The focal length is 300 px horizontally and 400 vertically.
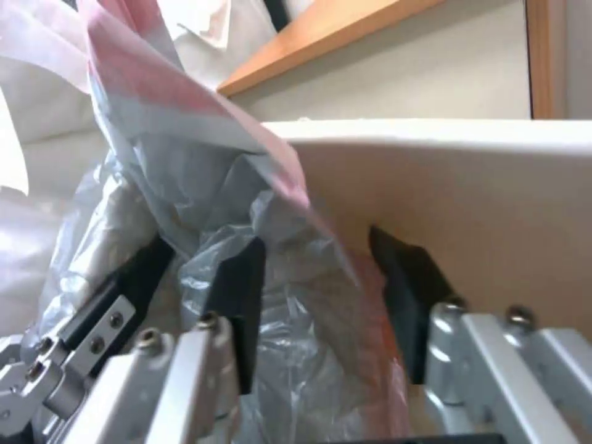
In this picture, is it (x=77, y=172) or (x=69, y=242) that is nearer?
(x=69, y=242)

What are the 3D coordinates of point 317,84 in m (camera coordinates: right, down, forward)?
(0.025, -0.125, 0.357)

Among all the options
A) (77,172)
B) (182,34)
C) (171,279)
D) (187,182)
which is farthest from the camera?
(182,34)

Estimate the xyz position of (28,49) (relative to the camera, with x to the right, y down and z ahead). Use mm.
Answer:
(-239, -118, 265)

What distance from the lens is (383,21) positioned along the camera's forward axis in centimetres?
26.4

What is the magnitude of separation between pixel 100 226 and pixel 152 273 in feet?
0.095

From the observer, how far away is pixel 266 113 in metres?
0.429

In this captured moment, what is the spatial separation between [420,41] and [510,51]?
0.071 meters

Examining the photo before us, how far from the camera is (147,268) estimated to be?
0.150 meters

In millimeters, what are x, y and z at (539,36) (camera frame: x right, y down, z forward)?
(188, -109, 229)

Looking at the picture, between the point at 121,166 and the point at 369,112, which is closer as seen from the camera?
the point at 121,166

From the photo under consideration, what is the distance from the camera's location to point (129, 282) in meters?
0.142

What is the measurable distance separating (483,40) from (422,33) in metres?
0.049

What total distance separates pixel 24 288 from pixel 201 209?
30.7cm

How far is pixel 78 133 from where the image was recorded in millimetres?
330

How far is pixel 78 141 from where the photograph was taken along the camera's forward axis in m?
0.333

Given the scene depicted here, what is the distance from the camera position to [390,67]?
0.301 meters

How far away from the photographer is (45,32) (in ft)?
0.943

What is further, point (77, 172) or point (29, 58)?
point (77, 172)

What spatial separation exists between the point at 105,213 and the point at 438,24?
27.4cm

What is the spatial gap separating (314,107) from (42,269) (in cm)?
33.8

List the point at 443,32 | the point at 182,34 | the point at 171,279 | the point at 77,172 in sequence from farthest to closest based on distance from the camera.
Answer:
the point at 182,34
the point at 77,172
the point at 443,32
the point at 171,279

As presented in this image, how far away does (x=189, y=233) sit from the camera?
14.5cm
